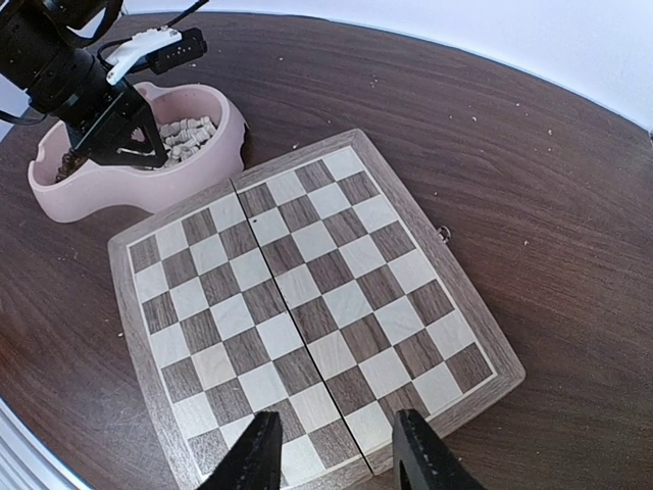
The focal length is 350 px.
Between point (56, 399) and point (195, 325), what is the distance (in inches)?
7.55

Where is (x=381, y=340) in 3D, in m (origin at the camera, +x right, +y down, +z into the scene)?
(0.037, 0.075, 0.254)

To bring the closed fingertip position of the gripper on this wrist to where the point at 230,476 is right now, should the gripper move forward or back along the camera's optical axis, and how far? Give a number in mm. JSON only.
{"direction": "back", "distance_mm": 33}

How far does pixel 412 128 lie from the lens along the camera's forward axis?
382 millimetres

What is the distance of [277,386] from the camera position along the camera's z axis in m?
0.24

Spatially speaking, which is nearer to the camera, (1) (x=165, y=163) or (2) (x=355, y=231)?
(2) (x=355, y=231)

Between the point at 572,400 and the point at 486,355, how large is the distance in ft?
0.38

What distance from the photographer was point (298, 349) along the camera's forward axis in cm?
25.2

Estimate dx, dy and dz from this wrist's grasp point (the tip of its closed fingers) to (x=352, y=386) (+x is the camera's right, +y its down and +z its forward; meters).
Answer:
(0.014, 0.051, 0.147)

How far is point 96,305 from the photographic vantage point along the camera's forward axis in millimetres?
293

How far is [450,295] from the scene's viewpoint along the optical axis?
0.27 meters

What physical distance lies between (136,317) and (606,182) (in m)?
0.55

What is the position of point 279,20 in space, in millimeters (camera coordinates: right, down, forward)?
(-90, -379, 508)

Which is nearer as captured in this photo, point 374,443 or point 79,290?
point 374,443

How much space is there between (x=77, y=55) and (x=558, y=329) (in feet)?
1.55

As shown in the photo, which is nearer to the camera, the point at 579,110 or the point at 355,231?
the point at 355,231

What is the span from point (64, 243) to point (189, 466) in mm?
290

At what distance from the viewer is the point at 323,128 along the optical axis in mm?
383

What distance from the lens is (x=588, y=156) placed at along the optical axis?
0.37 m

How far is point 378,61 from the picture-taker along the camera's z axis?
44.3cm

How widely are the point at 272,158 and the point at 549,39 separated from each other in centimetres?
45.9

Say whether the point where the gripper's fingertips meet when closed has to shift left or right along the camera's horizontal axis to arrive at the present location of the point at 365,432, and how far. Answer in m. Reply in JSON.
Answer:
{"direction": "right", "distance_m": 0.023}

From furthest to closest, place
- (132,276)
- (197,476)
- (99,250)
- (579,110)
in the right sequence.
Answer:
(579,110)
(99,250)
(132,276)
(197,476)

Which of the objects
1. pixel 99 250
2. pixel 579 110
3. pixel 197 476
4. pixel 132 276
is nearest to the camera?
pixel 197 476

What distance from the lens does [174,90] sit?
0.35m

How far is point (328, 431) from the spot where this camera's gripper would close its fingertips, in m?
0.16

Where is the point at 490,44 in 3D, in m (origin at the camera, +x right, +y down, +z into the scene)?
(0.254, -0.316, 0.453)
